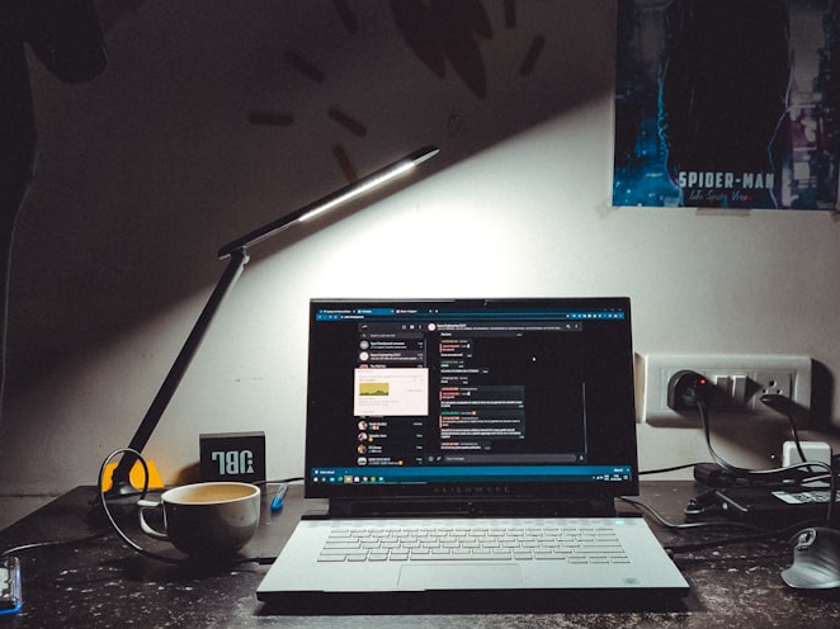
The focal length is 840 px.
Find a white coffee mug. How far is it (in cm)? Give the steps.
Pixel: (207, 518)
Endpoints: (142, 526), (260, 510)
Apparent size = √((260 - 142)² + (526 - 510)²) = 119 px
True size ≈ 11.3 cm
Distance = focal length · true size / apparent size = 840 · 11.3 / 119 = 79.8 cm
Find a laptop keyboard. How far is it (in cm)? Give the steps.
Pixel: (479, 540)
Endpoints: (324, 545), (618, 540)
Apparent size = √((618 - 324)² + (545 - 540)²) = 294 px
True size ≈ 28.9 cm
Distance = focal length · true size / apparent size = 840 · 28.9 / 294 = 82.6 cm
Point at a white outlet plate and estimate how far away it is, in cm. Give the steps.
Pixel: (723, 378)
Endpoints: (636, 388), (811, 382)
Apparent size = √((811 - 636)² + (388 - 382)²) = 175 px
True size ≈ 23.3 cm
Distance = focal length · true size / apparent size = 840 · 23.3 / 175 = 111.8 cm
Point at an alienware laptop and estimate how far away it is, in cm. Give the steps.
Pixel: (471, 460)
Endpoints: (307, 445), (635, 472)
Apparent size = √((635 - 307)² + (472 - 445)²) = 329 px
True size ≈ 36.4 cm
Distance = focal length · true size / apparent size = 840 · 36.4 / 329 = 92.9 cm
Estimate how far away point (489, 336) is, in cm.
95.4
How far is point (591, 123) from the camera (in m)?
1.112
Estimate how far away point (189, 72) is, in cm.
108.6
